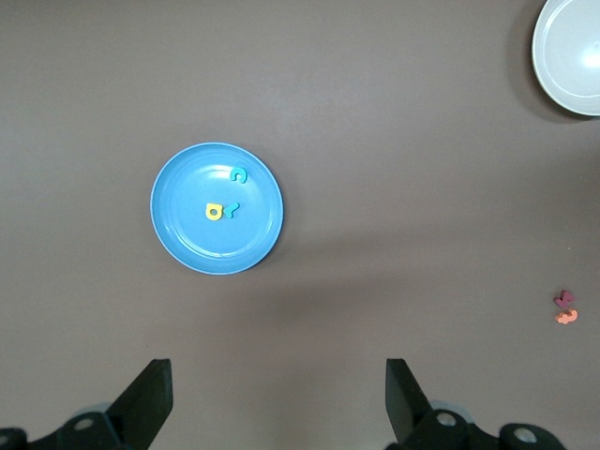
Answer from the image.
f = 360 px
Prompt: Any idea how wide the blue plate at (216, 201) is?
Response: Approx. 19.8 cm

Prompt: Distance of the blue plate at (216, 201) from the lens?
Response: Approx. 55.2 cm

